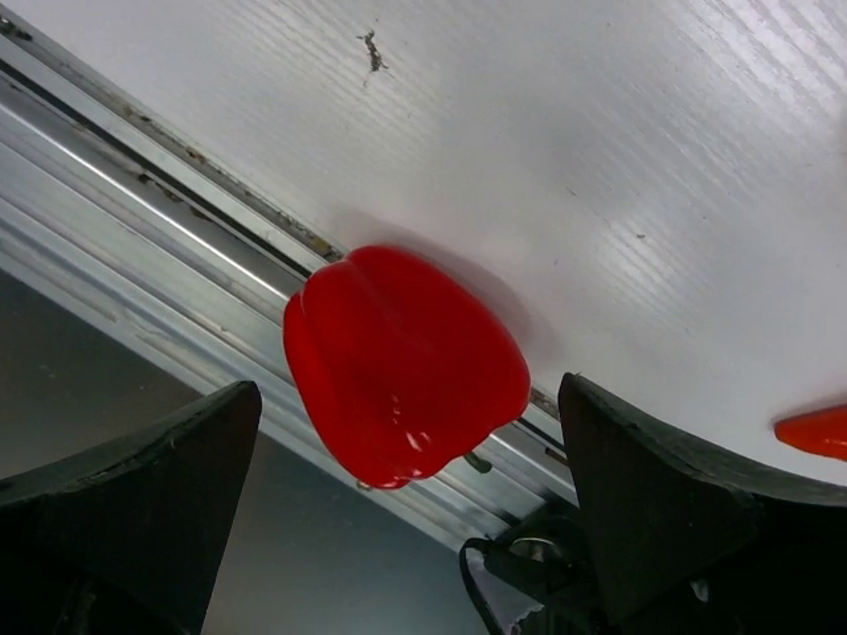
> Would the red bell pepper at <397, 364> have to move leftward in the image to sit directly above or below the aluminium rail at <133, 238>?
yes
> If a spotlight sweeping sideways lit the red bell pepper at <397, 364> first and then the aluminium rail at <133, 238>, which way was it moving, right or left?
left
